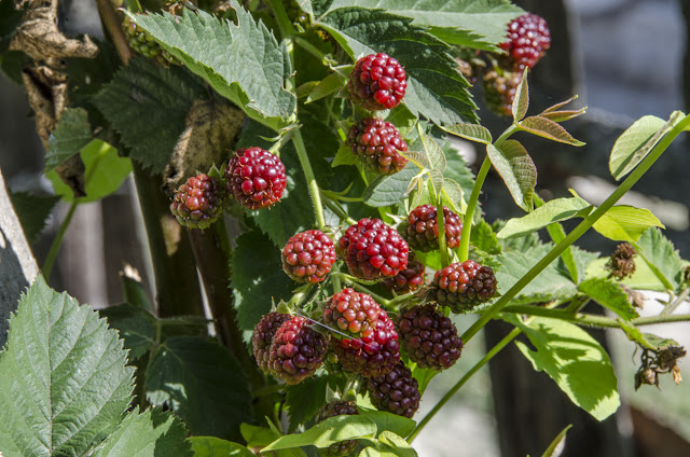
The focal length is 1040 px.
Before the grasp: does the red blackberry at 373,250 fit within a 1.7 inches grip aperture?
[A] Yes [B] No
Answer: [A] Yes
